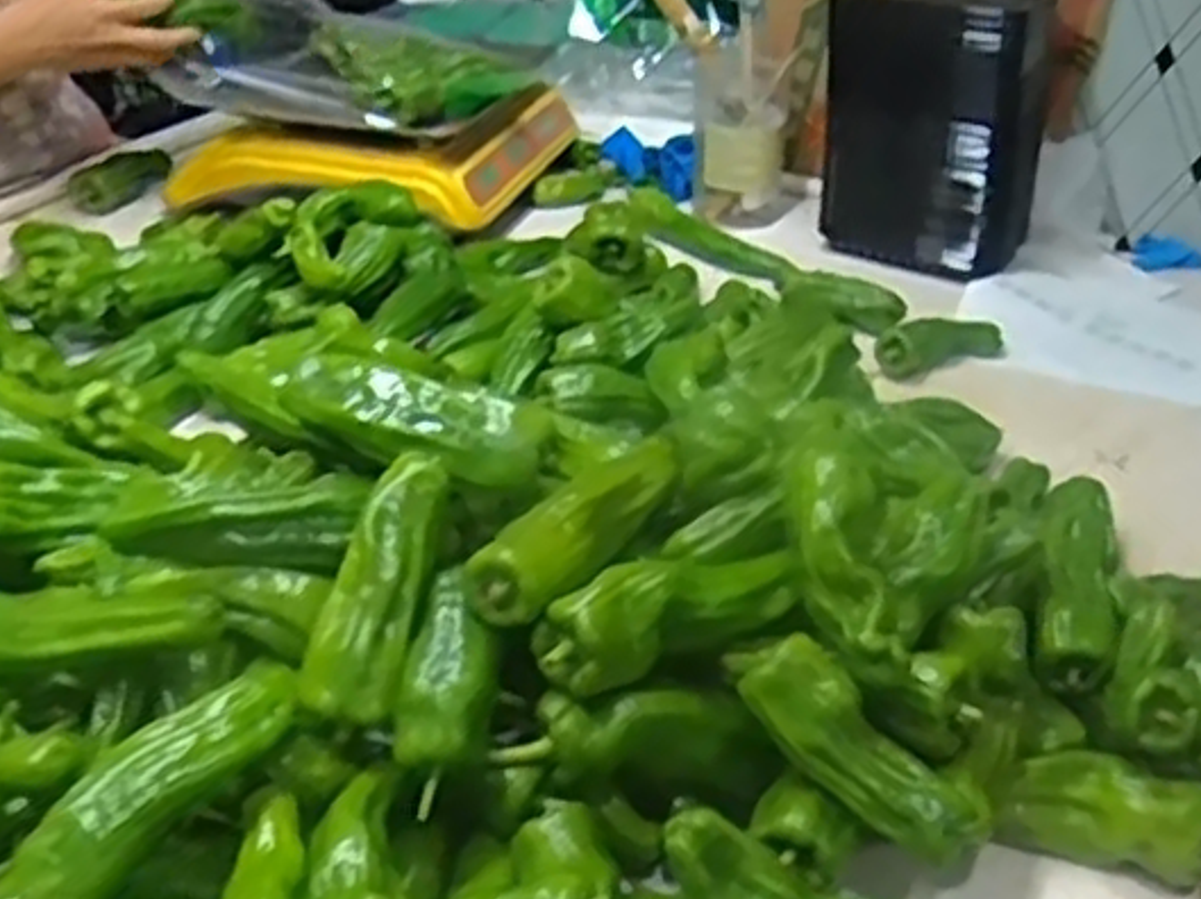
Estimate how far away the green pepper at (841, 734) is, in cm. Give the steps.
Endpoints: (751, 651), (962, 853)
Real size ≈ 13.4 cm
Apparent size = √((962 - 751)² + (853 - 651)²) = 292 px
Focal length ≈ 1300 px
Depth = focal length × real size / apparent size = 1300 × 13.4 / 292 = 59.7 cm
